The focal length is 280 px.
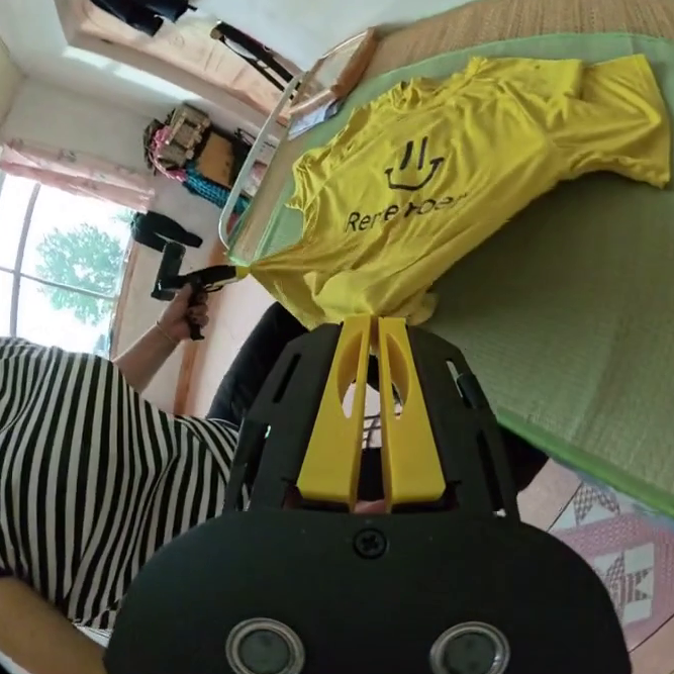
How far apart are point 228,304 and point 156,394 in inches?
59.96

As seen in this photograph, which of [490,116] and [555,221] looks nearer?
[555,221]

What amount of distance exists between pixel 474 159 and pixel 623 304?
0.30 m

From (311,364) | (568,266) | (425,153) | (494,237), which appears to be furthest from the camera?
(425,153)

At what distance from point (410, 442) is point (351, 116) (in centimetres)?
81.2

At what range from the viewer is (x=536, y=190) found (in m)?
0.26

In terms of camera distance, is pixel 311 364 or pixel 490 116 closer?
pixel 311 364

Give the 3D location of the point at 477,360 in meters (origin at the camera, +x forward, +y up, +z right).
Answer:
(0.316, -0.030, 0.171)

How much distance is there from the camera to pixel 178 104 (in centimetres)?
164.0

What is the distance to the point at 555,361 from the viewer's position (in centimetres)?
24.6

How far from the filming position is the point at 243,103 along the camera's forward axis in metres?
1.65

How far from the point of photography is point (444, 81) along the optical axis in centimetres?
41.1

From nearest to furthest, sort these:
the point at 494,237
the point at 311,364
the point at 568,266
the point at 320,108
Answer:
the point at 311,364, the point at 568,266, the point at 494,237, the point at 320,108

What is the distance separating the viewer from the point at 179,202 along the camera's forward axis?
2574 mm

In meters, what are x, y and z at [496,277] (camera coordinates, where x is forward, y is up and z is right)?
(0.308, 0.073, 0.197)

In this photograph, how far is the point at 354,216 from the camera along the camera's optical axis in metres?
0.54

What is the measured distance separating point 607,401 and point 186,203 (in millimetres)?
3422

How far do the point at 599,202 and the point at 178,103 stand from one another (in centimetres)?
278.3

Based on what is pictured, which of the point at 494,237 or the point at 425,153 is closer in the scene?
the point at 494,237

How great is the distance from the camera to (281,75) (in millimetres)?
1011

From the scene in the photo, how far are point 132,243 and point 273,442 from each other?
11.479 feet

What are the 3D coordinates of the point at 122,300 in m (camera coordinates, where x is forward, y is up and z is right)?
(2.729, 0.376, -2.469)

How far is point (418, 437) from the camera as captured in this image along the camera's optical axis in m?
0.07
